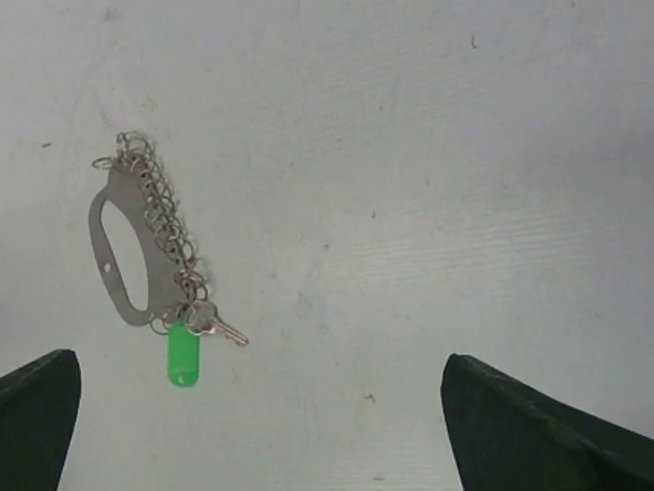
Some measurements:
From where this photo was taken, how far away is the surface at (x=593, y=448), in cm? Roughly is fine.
9
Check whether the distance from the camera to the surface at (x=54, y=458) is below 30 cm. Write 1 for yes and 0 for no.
1
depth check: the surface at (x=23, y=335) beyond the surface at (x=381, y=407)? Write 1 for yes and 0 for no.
1
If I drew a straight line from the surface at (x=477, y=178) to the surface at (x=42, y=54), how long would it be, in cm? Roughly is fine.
42
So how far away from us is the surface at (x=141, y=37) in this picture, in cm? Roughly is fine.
50
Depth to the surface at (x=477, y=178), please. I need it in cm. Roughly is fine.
37
